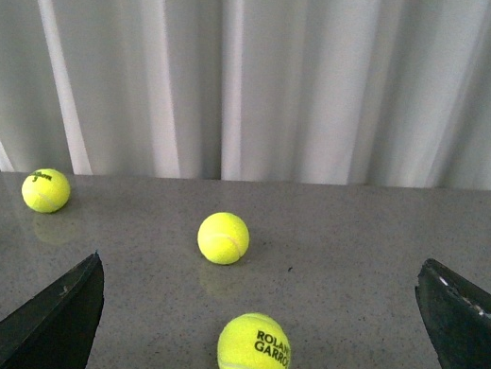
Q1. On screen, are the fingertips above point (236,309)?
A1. Yes.

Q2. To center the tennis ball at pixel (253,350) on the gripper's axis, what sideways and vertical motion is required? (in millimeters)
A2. It's 18 mm to the right and 222 mm down.

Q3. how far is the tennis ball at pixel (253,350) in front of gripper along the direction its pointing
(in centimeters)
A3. Something like 13.5 cm.

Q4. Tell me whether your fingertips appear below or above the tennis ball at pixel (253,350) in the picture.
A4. In the picture, the fingertips are above the tennis ball at pixel (253,350).

